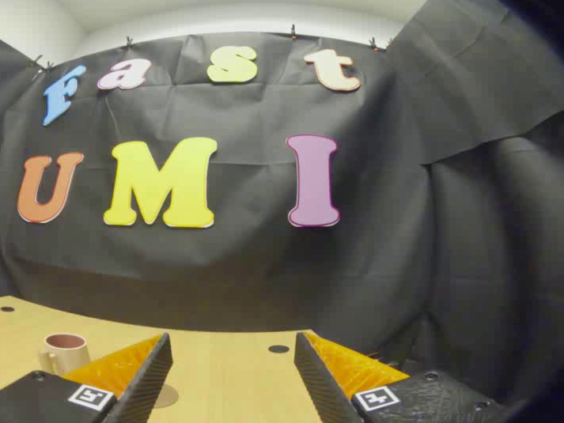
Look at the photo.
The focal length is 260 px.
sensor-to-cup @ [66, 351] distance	23 cm
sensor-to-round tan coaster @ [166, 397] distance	27 cm
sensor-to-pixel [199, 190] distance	70 cm
